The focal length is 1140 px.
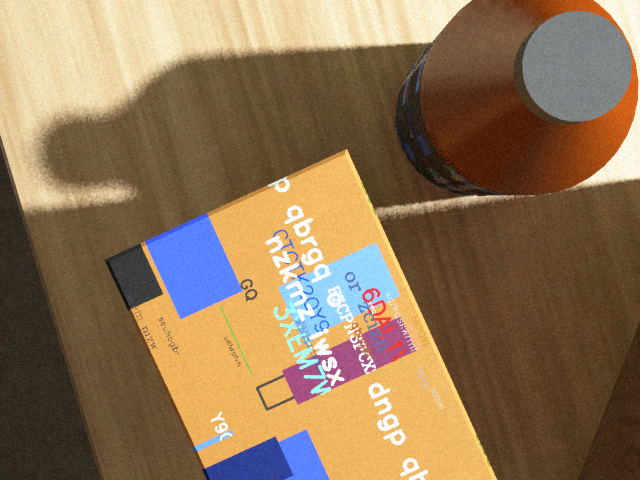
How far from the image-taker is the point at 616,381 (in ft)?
1.698

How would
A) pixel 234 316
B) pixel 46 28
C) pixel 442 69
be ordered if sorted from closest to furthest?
pixel 234 316 → pixel 442 69 → pixel 46 28

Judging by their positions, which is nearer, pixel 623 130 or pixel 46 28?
pixel 623 130

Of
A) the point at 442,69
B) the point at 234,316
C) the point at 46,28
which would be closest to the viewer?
the point at 234,316

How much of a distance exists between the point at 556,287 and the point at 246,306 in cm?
31.4

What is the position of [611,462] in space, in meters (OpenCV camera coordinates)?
(0.124, 0.095, 0.484)

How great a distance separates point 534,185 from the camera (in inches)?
14.44

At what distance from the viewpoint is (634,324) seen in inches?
20.36

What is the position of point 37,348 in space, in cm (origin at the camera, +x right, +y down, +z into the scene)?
(-28.3, 10.9, 114.0)

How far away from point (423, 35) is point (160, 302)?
31.3 centimetres

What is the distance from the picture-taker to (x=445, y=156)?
0.382m

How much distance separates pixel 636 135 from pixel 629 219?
0.038 metres

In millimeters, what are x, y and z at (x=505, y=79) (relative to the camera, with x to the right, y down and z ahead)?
(54, -47, 334)

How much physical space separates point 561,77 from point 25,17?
11.26 inches

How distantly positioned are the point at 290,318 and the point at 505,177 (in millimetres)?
157

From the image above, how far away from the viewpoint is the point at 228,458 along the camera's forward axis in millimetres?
228

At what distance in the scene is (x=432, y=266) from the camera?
51.5 centimetres

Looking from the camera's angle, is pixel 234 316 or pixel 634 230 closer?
pixel 234 316

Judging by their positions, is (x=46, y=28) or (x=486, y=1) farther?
(x=46, y=28)

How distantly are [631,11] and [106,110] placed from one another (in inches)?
9.45

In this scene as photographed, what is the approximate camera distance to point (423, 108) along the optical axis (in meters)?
0.384

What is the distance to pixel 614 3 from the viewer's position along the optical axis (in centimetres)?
51.2

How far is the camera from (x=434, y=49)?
370mm
